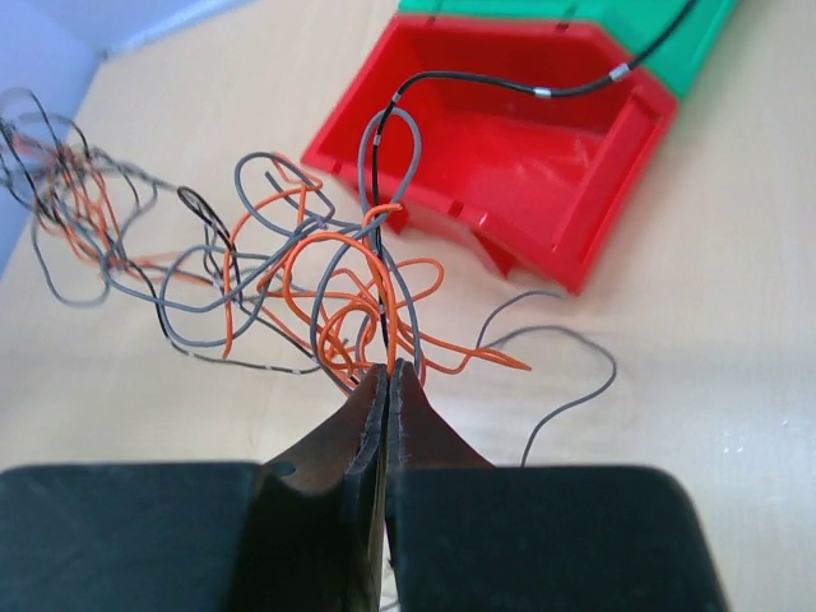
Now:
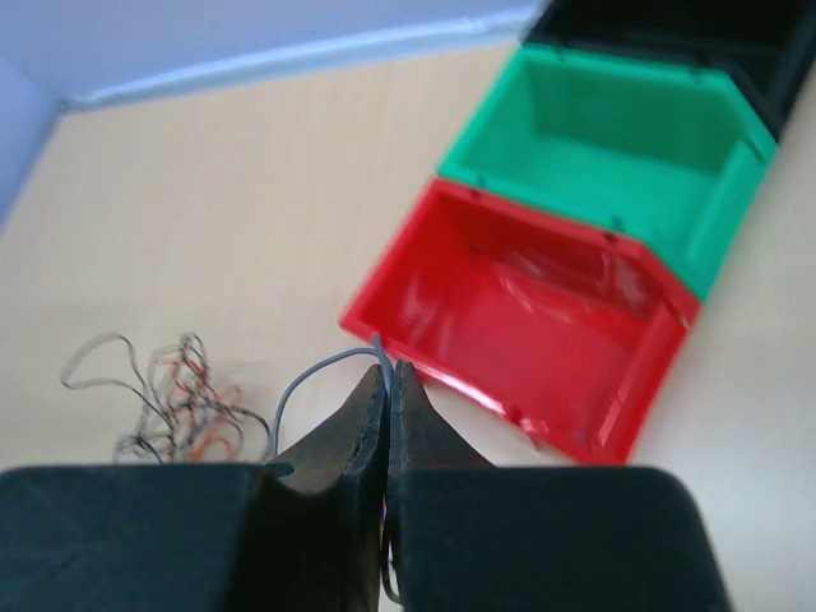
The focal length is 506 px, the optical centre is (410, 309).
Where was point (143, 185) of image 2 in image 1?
[164, 108]
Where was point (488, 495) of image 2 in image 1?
on the gripper
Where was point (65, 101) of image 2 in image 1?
[105, 52]
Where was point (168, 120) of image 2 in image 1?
[187, 48]
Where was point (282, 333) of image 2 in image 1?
[275, 211]
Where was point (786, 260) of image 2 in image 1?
[791, 51]
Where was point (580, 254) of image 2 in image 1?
[540, 61]
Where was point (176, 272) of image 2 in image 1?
[188, 175]
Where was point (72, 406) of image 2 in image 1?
[100, 301]
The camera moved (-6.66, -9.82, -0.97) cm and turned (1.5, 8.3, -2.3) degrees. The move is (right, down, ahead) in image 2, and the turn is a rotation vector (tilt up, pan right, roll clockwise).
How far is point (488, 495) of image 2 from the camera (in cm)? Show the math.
In image 1: it moves with the camera, so can't triangulate
Depth ≈ 3.2 cm
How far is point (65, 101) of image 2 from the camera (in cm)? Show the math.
In image 1: (105, 52)
Lens distortion: small
With the camera's turn undone = (105, 52) rotated by (-1.5, -8.3, 2.3) degrees = (12, 28)
Disparity in y = 28 - 101 = -73 px
Pixels from centre = 28 - 309 = -281 px
Depth = (focal length × move down - pixels from centre × move ahead) / disparity = (506 × (-9.82) - (-281) × (-0.97)) / (-73) = (-4968.92 - 272.57) / (-73) = -5241.49 / (-73) = 71.8 cm
